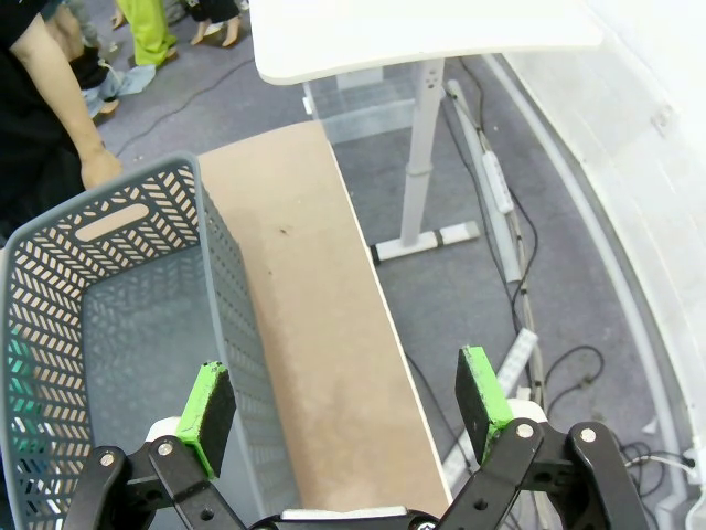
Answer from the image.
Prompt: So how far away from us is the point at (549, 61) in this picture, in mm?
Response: 1316

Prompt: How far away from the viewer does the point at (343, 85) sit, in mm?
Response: 1655

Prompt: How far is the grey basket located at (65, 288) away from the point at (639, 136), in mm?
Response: 1446

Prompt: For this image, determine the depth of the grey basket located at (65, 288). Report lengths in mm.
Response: 357

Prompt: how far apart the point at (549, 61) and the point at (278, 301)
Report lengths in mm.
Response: 1553

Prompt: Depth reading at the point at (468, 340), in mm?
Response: 1231

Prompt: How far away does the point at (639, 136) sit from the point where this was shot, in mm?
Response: 990

